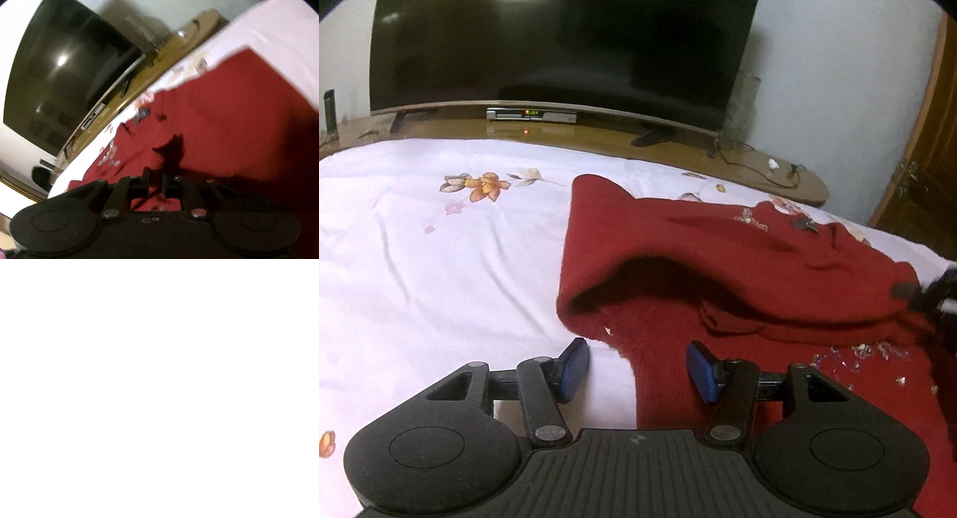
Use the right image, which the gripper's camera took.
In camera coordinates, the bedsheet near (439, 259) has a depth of 16.3cm.
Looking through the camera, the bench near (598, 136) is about 68.3cm away.
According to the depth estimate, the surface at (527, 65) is 58.6cm from the camera.
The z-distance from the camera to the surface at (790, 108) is 88.7cm.
